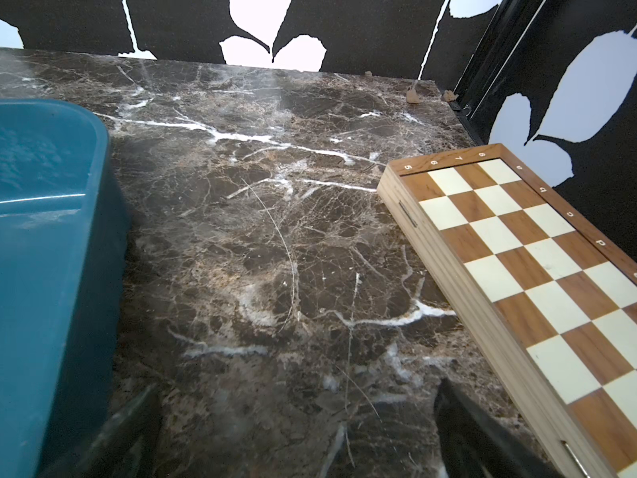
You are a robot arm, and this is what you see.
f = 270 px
Question: Depth estimate for the dark teal plastic tray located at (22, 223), please. (Unit: inches) No need to be exact. Digits only.
Answer: 7

Question: gripper cam: up or down to line up with the dark teal plastic tray?
Answer: up

Question: Align with the dark teal plastic tray: left or right?
Answer: left

